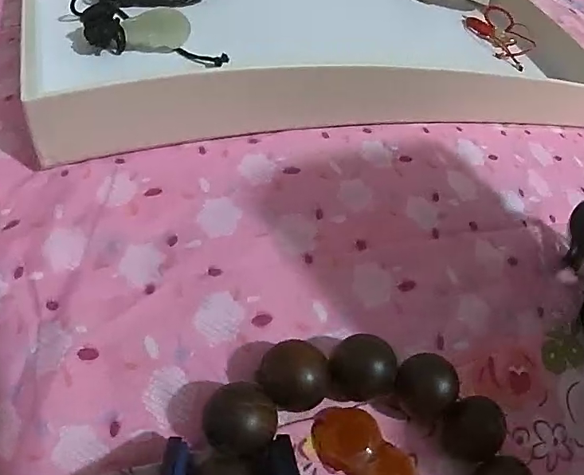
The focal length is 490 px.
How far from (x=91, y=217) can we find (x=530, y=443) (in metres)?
0.166

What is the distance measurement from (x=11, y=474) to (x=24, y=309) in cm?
5.1

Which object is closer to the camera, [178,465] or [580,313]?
[178,465]

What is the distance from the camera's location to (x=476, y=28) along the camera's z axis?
12.38 inches

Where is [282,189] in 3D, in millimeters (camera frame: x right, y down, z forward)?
(-3, -18, 182)

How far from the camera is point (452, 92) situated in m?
0.215

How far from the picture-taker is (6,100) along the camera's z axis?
0.189 m

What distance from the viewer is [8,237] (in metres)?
0.147

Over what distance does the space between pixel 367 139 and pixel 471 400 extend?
12.0 cm

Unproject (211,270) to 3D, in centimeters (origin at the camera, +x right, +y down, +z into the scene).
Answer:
(-2.5, 1.0, 15.5)

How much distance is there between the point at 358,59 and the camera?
25.1cm

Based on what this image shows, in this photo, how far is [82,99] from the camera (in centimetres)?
15.1

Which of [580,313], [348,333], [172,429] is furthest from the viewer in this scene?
[580,313]

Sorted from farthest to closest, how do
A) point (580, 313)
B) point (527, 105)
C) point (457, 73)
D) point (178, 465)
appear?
point (527, 105) → point (457, 73) → point (580, 313) → point (178, 465)

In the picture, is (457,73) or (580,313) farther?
(457,73)

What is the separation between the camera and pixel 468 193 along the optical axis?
0.668 feet

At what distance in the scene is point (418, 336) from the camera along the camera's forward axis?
154 millimetres

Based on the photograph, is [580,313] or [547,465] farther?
[580,313]

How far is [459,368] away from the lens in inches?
5.91

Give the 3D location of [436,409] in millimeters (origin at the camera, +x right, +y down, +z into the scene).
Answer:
(42, 47, 130)

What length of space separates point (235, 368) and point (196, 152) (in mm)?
89

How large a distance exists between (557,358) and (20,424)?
181mm
